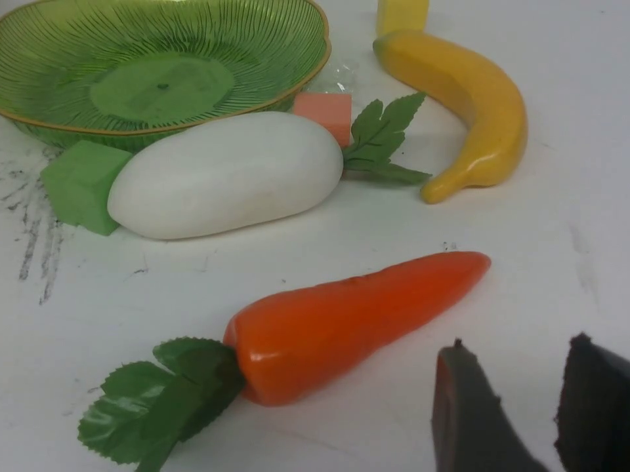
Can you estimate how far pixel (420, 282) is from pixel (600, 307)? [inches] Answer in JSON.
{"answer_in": 3.5}
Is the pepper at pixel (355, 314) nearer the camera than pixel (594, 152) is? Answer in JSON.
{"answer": true}
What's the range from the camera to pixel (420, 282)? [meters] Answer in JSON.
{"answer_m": 0.263}
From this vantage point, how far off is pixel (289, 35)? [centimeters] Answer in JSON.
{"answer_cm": 45.7}
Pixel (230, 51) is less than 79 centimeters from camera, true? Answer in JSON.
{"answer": true}
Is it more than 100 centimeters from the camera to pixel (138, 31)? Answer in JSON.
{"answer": false}
